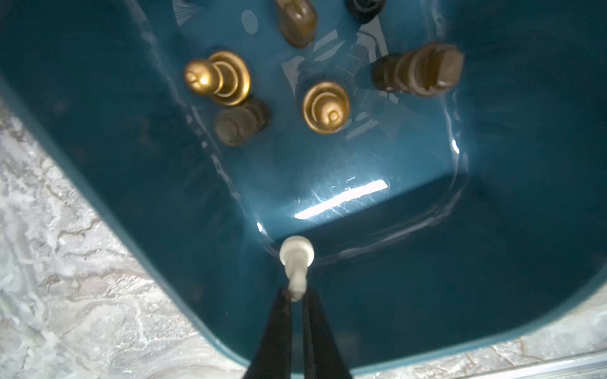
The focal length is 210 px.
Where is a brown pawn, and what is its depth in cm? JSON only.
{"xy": [424, 71], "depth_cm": 6.9}
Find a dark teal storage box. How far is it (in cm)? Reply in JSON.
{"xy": [456, 258], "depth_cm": 11.1}
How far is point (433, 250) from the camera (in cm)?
12.1
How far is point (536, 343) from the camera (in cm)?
17.6
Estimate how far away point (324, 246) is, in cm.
14.8
